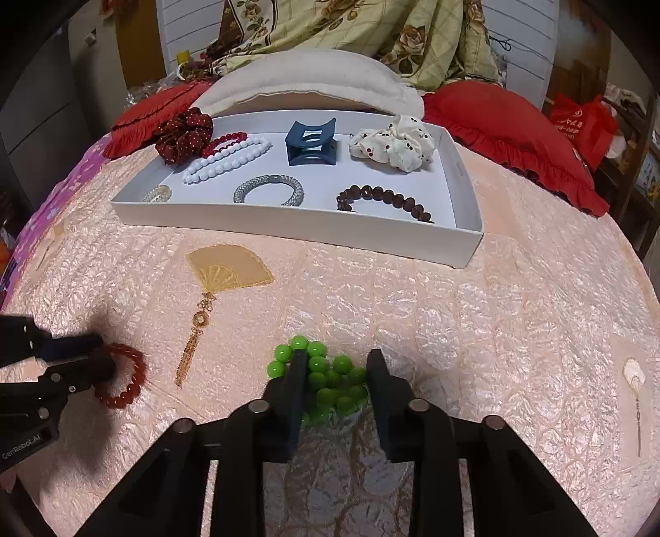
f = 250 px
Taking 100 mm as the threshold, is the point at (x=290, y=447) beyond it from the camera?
No.

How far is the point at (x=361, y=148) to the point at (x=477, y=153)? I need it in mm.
203

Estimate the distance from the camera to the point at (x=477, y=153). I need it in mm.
283

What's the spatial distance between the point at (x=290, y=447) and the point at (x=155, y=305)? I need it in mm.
142

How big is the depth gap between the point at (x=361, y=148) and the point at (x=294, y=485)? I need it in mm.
125

